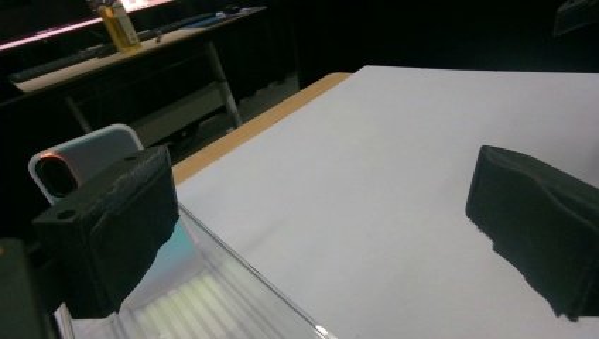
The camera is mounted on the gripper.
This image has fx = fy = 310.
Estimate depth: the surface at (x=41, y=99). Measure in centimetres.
roughly 85.6 cm

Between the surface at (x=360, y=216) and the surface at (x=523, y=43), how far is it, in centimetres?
roughly 86.1 cm

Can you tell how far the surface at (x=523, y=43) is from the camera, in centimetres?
roughly 83.4 cm

